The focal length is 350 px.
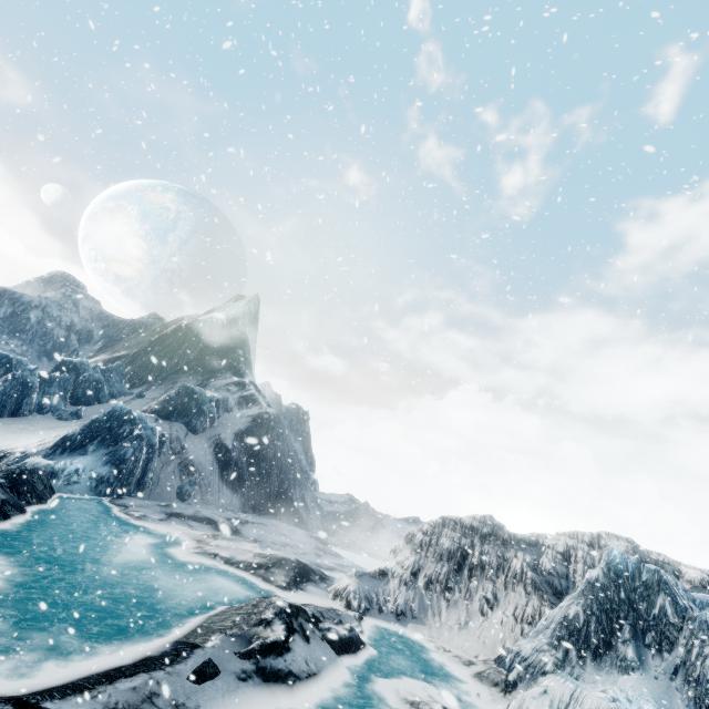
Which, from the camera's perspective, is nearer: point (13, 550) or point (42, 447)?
point (13, 550)

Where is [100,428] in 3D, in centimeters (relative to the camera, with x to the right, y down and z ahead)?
(-1917, 556, 2673)

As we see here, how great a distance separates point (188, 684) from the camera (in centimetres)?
694

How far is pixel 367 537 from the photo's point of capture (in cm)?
4150

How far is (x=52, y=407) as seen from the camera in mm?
33969

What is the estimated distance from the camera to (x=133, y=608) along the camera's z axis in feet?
33.5

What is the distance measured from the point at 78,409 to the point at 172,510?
19180mm

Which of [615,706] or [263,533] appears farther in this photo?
[263,533]

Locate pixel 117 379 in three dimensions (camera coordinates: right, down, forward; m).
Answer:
(-29.00, 3.06, 43.47)

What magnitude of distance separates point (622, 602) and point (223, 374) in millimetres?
46038

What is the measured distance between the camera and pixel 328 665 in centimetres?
952

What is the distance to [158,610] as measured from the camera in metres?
10.5

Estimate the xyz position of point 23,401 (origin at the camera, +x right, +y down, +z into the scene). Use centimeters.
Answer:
(-2916, 415, 3127)

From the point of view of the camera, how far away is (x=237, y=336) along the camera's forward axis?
58.1 m

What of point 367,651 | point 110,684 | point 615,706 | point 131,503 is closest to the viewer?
point 110,684

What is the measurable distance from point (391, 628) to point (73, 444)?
2403cm

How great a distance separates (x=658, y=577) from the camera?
1414 centimetres

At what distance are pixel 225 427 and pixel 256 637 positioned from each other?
30.8m

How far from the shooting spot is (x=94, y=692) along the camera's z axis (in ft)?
19.4

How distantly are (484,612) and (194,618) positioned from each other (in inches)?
477

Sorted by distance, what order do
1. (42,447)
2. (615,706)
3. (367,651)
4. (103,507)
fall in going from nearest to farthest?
(615,706) → (367,651) → (103,507) → (42,447)

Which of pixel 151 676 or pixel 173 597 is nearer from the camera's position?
pixel 151 676

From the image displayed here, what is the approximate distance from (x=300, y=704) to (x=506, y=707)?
6017 millimetres
